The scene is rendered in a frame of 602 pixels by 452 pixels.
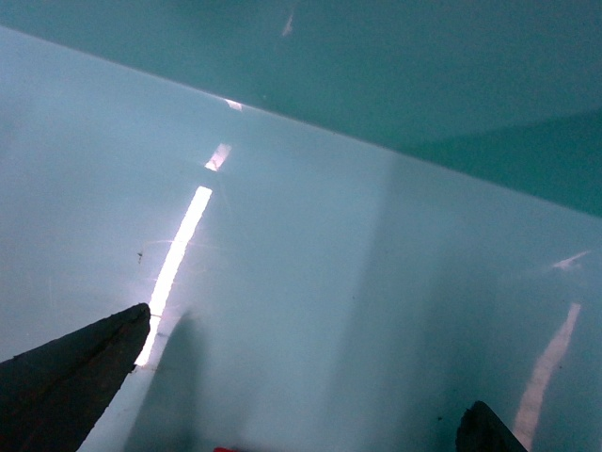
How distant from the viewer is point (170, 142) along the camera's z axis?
0.113 m

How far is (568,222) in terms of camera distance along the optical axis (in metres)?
0.112

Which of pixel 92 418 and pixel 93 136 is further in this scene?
pixel 93 136

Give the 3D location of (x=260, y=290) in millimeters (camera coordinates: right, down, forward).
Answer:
(-13, 15, 106)

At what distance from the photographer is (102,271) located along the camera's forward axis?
0.108 metres

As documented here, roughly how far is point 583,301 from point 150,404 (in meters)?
0.125

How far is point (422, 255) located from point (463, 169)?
0.094 feet

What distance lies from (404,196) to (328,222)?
24 mm

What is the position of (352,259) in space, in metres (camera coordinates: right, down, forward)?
(0.013, 0.007, 0.109)

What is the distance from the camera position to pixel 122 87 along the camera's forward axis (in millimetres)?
117

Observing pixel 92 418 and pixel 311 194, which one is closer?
pixel 92 418

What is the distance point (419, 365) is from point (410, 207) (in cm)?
4.5

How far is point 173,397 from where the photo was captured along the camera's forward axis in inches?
4.01

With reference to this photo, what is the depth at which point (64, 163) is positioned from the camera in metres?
0.114

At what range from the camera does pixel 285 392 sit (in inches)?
4.00

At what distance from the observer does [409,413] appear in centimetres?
10.1

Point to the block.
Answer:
(227,448)
